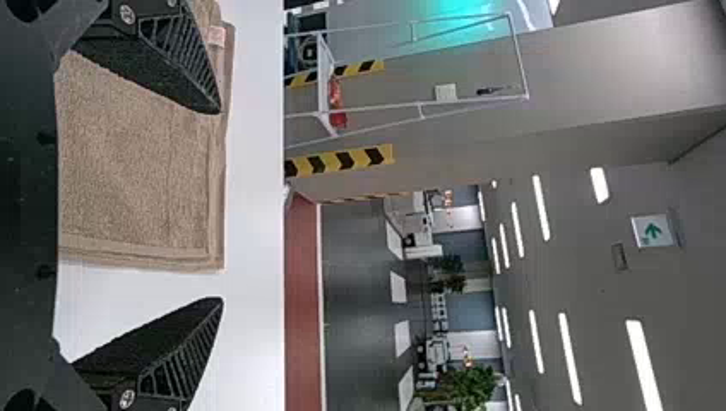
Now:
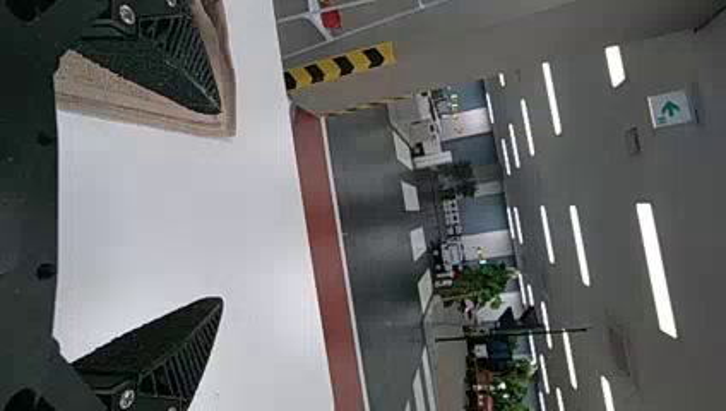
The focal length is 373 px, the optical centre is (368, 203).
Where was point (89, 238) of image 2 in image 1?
hidden
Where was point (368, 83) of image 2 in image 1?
[367, 178]
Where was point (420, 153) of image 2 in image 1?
[411, 244]
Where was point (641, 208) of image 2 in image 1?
[631, 326]
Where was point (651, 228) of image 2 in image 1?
[643, 350]
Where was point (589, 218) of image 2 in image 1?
[580, 329]
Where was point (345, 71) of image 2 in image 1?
[345, 165]
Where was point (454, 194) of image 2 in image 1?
[443, 288]
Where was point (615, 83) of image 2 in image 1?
[600, 199]
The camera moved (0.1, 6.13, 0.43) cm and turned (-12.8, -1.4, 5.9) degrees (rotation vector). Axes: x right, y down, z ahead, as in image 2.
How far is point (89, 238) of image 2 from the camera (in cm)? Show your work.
In image 1: hidden, so can't triangulate
Depth by eye ≈ 26.0 cm
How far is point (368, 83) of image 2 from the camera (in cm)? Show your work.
In image 1: (367, 178)
Lens distortion: small
Without the rotation = (367, 178) rotated by (12.8, 1.4, -5.9) degrees = (369, 91)
Shift in y = 91 − 83 = 8 px, too small to triangulate
Depth by eye ≈ 250.4 cm
